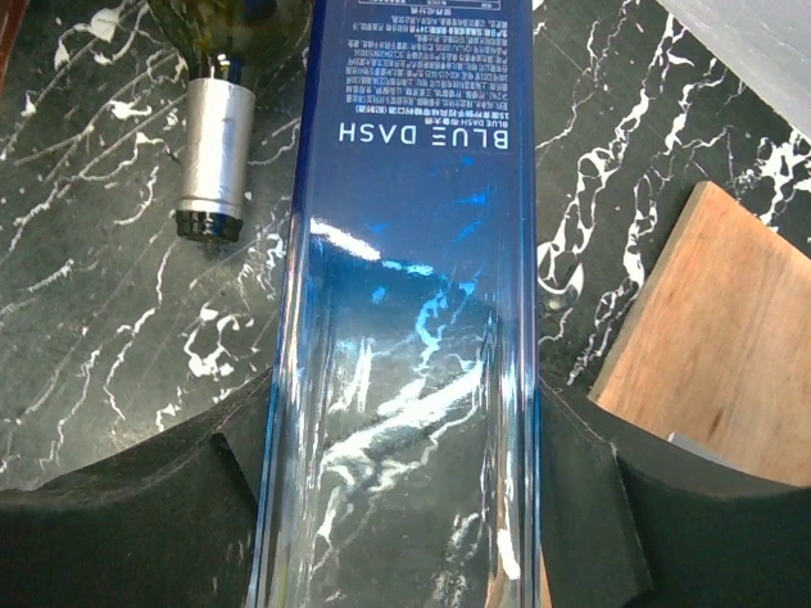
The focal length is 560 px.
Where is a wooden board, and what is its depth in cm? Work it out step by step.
Pixel: (751, 352)
Opposite edges: (707, 447), (803, 255)
Size in the image = √((803 − 707)² + (447 − 255)²) = 215 px
Real size ≈ 16.5 cm
Distance from the camera = focal length × real size ÷ size in the image = 560 × 16.5 ÷ 215 = 43.0 cm
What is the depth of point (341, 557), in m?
0.111
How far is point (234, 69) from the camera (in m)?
0.242
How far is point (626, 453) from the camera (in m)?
0.084
